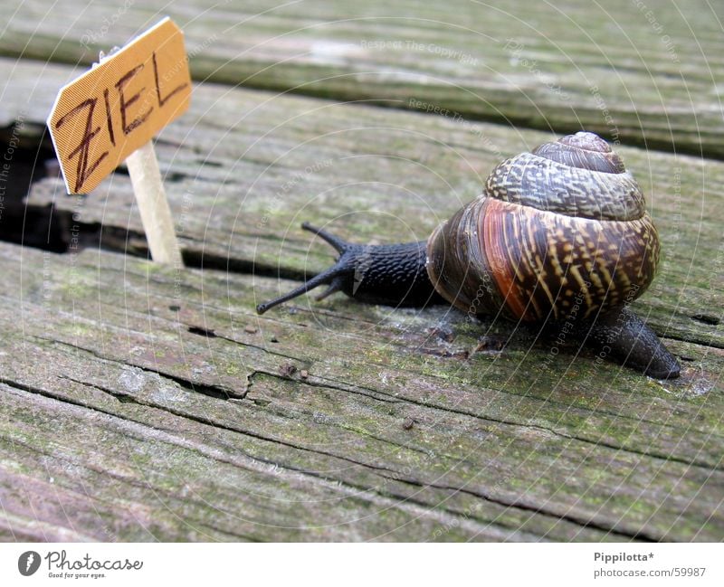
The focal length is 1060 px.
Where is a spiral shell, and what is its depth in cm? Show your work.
Location: (548, 237)
Endpoints: (429, 275), (644, 204)
Size in the image = sqrt((644 - 429)^2 + (275 - 204)^2) = 226 px
Real size ≈ 2.0 cm
Distance from the camera = focal length * real size / size in the image = 1060 * 2.0 / 226 = 9.4 cm
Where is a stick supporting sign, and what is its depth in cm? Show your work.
Location: (126, 125)
Endpoints: (133, 40), (153, 259)
Size in the image = sqrt((153 - 133)^2 + (259 - 40)^2) = 220 px
Real size ≈ 2.1 cm
Distance from the camera = focal length * real size / size in the image = 1060 * 2.1 / 220 = 10.1 cm
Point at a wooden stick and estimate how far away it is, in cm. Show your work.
Location: (154, 205)
Endpoints: (138, 148), (169, 264)
Size in the image = sqrt((169 - 138)^2 + (264 - 148)^2) = 120 px
Real size ≈ 1.2 cm
Distance from the camera = focal length * real size / size in the image = 1060 * 1.2 / 120 = 10.6 cm
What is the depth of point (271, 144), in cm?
12.8
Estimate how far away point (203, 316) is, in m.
0.101
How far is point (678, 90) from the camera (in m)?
0.132
